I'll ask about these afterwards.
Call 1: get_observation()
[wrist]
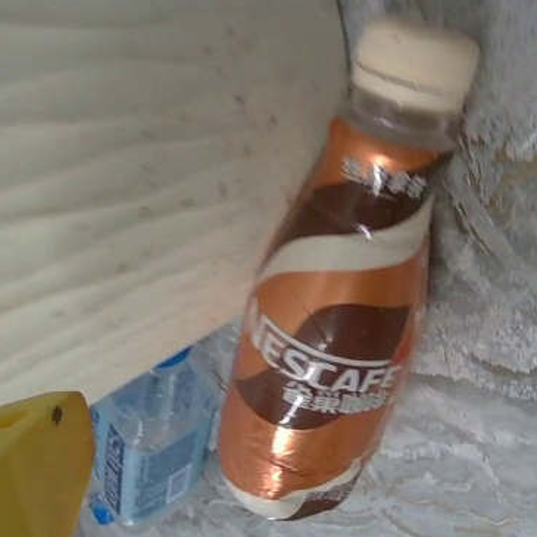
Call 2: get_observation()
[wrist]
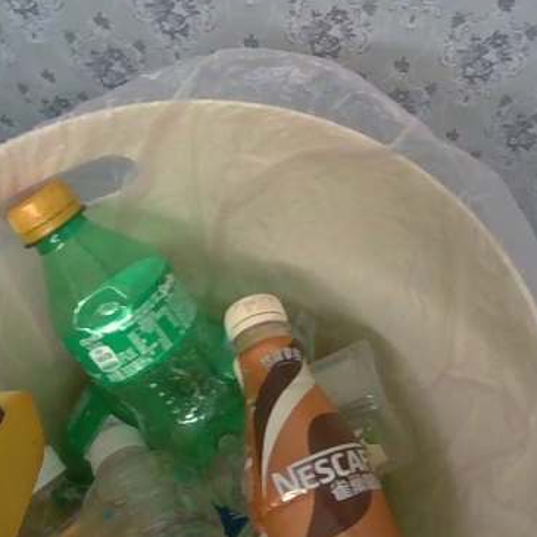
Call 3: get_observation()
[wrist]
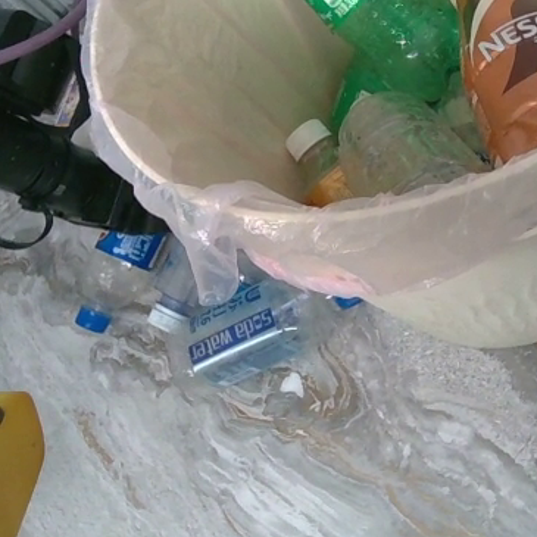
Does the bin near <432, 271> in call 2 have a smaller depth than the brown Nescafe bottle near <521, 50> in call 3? no
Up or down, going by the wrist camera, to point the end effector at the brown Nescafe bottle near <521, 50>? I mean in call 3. up
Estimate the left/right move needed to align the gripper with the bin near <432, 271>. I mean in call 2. right: 5.5 cm
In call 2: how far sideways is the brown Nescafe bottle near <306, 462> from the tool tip left: 0.5 cm
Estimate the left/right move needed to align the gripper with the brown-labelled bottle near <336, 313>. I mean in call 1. right: 0.5 cm
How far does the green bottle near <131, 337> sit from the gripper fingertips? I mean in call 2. ~18.8 cm
